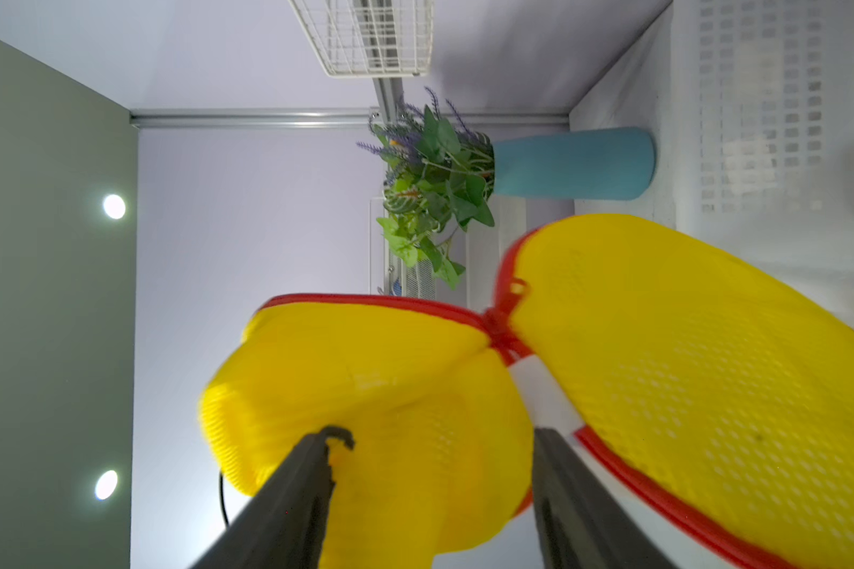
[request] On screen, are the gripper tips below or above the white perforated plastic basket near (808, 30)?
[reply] below
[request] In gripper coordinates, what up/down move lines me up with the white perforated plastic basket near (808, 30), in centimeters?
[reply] 10.2 cm up
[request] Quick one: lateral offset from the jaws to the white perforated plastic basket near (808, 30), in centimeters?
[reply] 28.4 cm right
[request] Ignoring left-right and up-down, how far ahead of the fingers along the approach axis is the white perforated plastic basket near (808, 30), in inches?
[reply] 9.7 in
